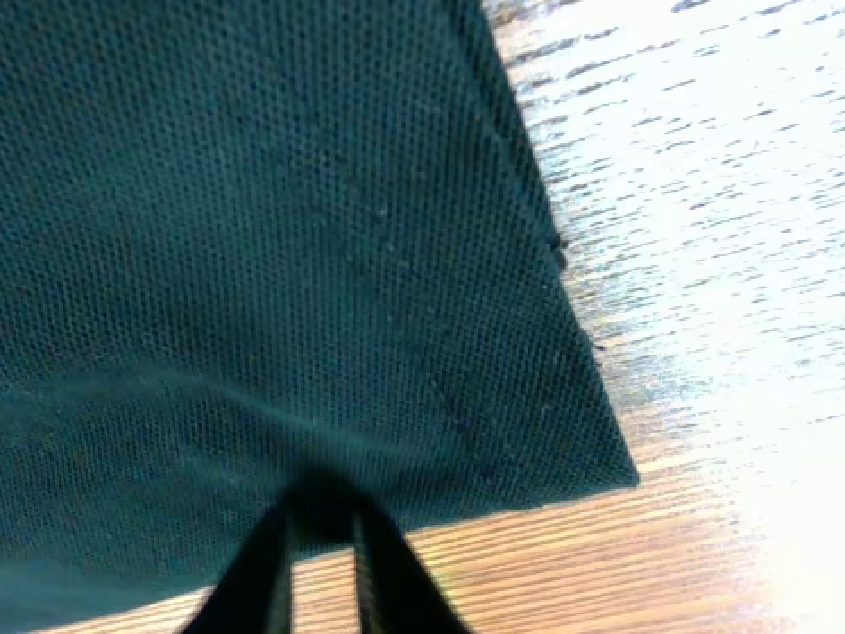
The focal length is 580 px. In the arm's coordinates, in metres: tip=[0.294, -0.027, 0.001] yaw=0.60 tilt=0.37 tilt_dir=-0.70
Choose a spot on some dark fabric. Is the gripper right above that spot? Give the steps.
Dark fabric: pixel (165, 276)
Going straight down, the gripper lands at: (332, 507)
Gap right in the image: about -0.019 m
Gap up in the image: about 0.049 m
Image right, in the arm's axes = (cos(yaw), sin(yaw)) = (cos(0.60), sin(0.60)) = (0.825, 0.565)
Image up, in the arm's axes = (-sin(yaw), cos(yaw)) = (-0.565, 0.825)
Move = gap right * image right + gap up * image up = -0.019 * (0.825, 0.565) + 0.049 * (-0.565, 0.825) = (-0.043, 0.030) m
Target = tip + move = (0.294, -0.027) + (-0.043, 0.030) = (0.251, 0.003) m
Length of the move = sqrt((-0.043)^2 + 0.030^2) = 0.052 m
Lined up (within 0.02 m)? 0.052 >= 0.02, so no
